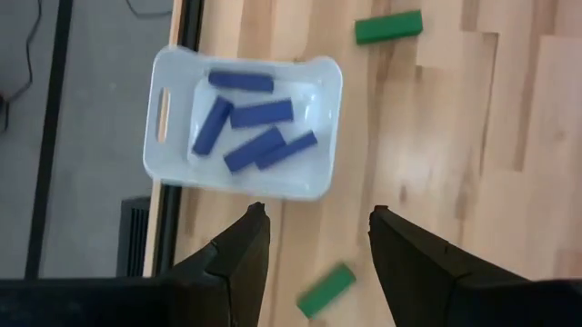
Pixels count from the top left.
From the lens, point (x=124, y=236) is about 0.71 meters away.
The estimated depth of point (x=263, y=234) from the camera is 0.09 meters.
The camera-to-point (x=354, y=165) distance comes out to 0.35 meters.
